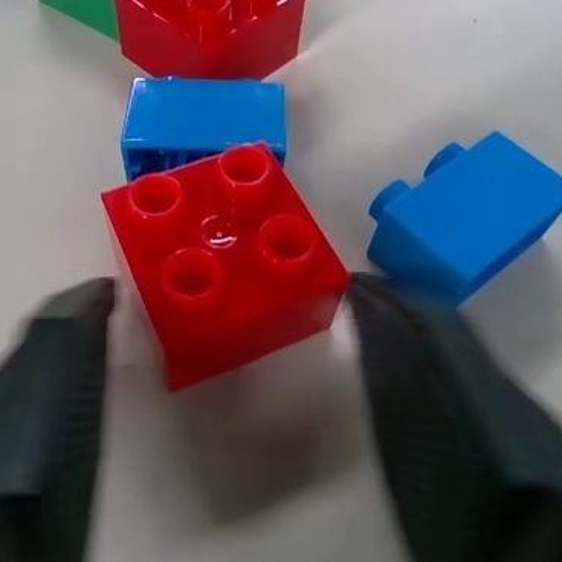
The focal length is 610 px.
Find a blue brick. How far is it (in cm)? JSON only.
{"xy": [472, 214], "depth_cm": 10.2}
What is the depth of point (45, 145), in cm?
13.6
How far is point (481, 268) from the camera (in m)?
0.097
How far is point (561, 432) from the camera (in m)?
0.063
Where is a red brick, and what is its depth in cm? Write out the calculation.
Pixel: (223, 258)
Endpoints: (196, 161), (266, 353)
Apparent size = sqrt((266 - 196)**2 + (353 - 161)**2) = 204 px
Actual size ~ 3.4 cm
Distance = focal length * actual size / apparent size = 610 * 3.4 / 204 = 10.2 cm
